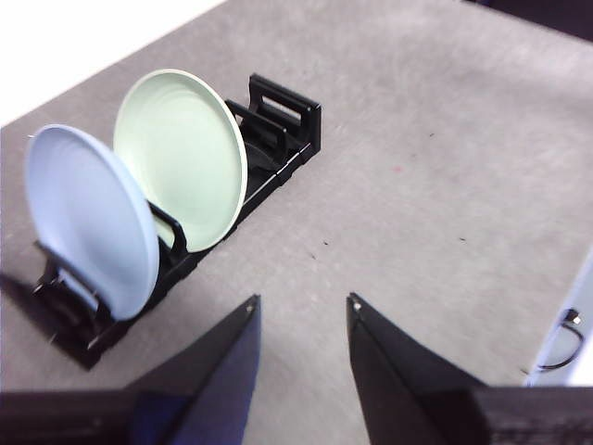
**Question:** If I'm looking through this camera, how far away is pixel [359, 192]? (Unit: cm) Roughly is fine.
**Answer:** Pixel [359, 192] lies at roughly 56 centimeters from the camera.

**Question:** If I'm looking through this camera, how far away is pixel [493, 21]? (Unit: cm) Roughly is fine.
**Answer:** Pixel [493, 21] lies at roughly 79 centimeters from the camera.

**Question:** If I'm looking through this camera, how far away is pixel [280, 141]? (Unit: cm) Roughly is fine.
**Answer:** Pixel [280, 141] lies at roughly 53 centimeters from the camera.

